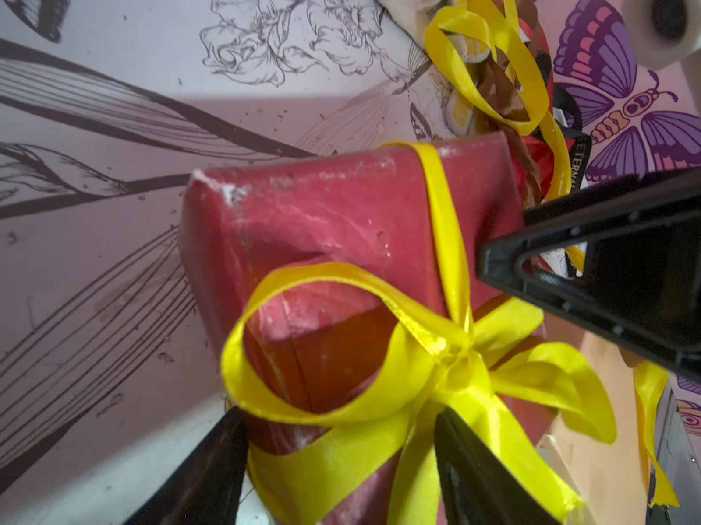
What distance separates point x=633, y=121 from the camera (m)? I'd say 0.436m.
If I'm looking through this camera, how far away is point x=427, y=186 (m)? 0.106m or so.
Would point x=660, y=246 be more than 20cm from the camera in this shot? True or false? false
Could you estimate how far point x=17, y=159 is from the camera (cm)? The camera is 11.0cm from point x=17, y=159.
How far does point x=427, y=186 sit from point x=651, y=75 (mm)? Roughly 538mm.
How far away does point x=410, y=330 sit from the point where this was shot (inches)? 3.4in.
